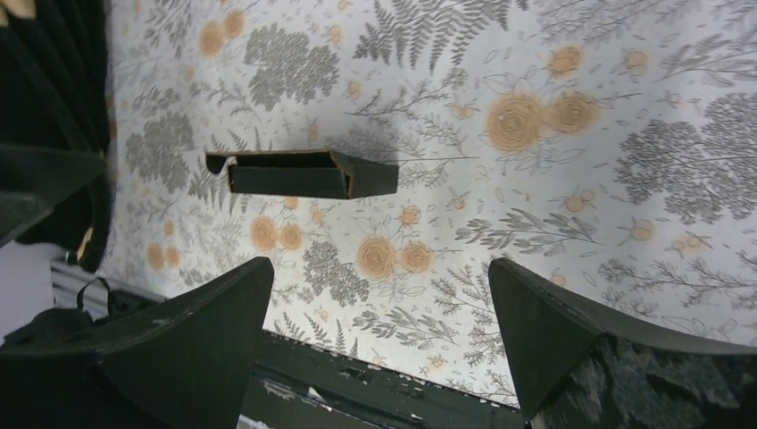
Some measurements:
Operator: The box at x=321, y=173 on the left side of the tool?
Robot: Yes
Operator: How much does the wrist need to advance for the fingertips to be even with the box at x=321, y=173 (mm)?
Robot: Roughly 134 mm.
